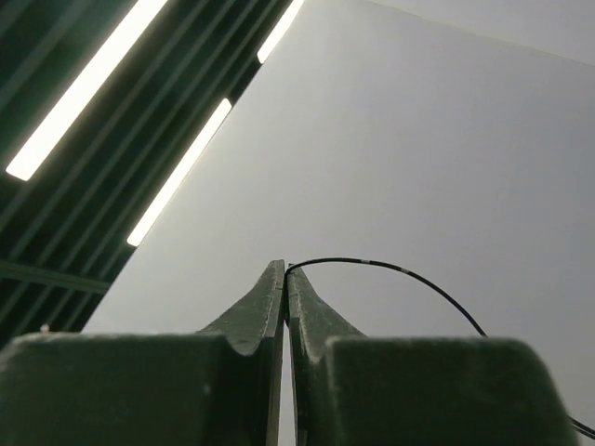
How far is the spot at (x=575, y=177) from where the picture was taken?

It's roughly 578 mm from the lens.

Camera-to-spot at (x=449, y=191) range?

It's 615 mm away.

Measure how far the spot at (x=214, y=173) and the spot at (x=449, y=191) are from each other.

I get 438 mm.

Report the depth value at the spot at (x=214, y=173).

726 mm.

Give an estimate of the distance between the spot at (x=15, y=312) and the spot at (x=59, y=72).

Just about 1371 mm.

Depth check: which is nearer the camera, the spot at (x=15, y=312) or the spot at (x=540, y=30)?

The spot at (x=540, y=30) sits closer.

Is the spot at (x=323, y=100) nearer the camera than the spot at (x=59, y=72), or is it the reverse?

The spot at (x=323, y=100) is the nearer one.

